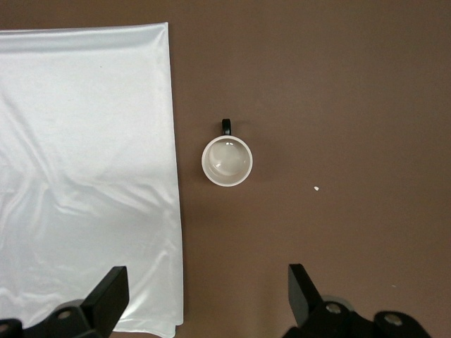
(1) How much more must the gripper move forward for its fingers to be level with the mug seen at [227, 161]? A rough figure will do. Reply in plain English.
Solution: The forward offset of the mug seen at [227, 161] from the gripper's fingertips along the approach axis is 0.43 m.
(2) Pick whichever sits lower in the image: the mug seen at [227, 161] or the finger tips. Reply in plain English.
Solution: In the image, the finger tips appear lower than the mug seen at [227, 161].
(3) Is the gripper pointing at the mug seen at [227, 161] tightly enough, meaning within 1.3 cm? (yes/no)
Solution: No
